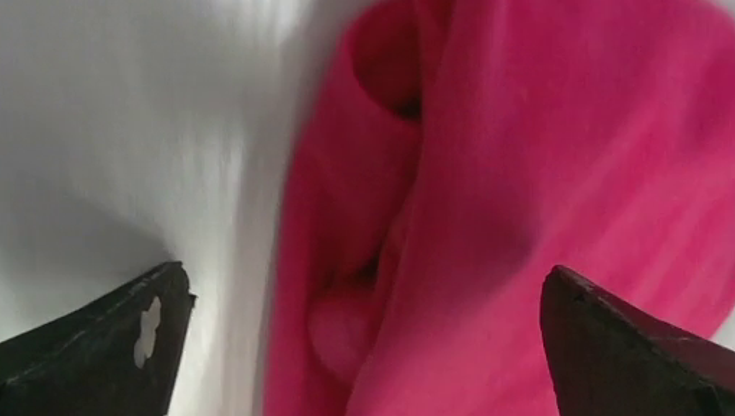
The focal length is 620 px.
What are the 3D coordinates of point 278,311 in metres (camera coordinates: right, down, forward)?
(-0.024, 0.028, 0.168)

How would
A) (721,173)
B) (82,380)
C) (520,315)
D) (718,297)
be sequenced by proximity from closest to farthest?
(82,380)
(520,315)
(721,173)
(718,297)

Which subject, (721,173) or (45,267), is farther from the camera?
(721,173)

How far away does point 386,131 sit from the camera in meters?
0.141

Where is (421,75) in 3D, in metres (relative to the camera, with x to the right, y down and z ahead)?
(0.012, -0.030, 0.142)

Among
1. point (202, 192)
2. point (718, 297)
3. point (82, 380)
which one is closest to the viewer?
point (82, 380)

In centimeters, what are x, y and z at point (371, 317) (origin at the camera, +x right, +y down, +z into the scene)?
(0.1, 2.7, 15.6)

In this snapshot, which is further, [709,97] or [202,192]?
[709,97]

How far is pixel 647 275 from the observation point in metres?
0.217

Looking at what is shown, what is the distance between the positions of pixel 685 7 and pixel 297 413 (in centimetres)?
15.5

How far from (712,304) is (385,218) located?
0.193 m

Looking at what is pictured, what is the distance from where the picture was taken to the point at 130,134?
12.7cm

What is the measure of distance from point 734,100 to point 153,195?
0.165m

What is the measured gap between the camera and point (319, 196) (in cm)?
15.3

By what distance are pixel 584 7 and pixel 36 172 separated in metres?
0.127

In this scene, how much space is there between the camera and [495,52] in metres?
0.136

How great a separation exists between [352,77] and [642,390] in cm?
8.5

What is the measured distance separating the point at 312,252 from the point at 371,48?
53mm

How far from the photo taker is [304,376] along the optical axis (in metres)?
0.176

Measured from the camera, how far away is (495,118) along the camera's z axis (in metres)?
0.141

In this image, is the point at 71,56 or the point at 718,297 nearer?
the point at 71,56

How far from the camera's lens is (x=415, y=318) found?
15.1 centimetres

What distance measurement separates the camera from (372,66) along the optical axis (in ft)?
0.472
